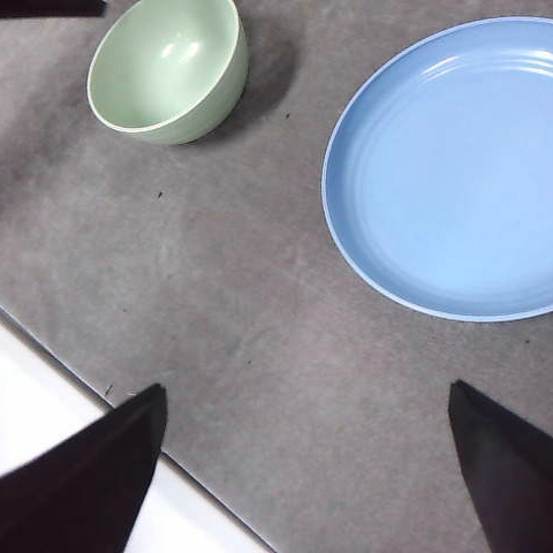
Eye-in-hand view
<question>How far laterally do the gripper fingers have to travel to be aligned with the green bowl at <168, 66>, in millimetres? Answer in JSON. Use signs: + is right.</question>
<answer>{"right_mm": -125}</answer>
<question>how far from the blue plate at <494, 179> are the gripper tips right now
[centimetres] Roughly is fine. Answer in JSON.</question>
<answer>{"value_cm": 25}</answer>
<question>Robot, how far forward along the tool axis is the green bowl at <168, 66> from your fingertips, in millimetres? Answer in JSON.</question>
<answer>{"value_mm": 404}</answer>
